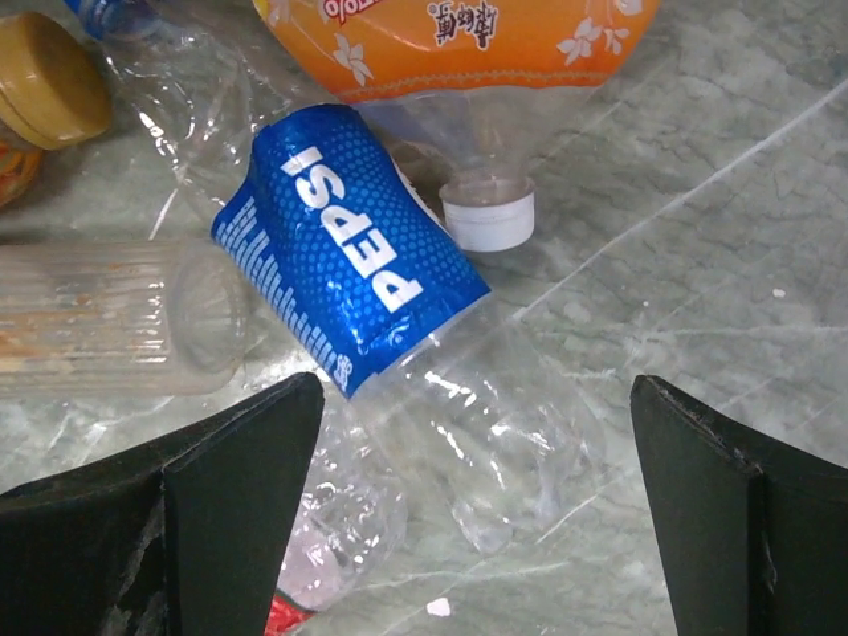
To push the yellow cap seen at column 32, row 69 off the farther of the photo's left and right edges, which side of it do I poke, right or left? left
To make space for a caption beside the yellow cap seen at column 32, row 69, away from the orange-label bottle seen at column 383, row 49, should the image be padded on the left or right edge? left
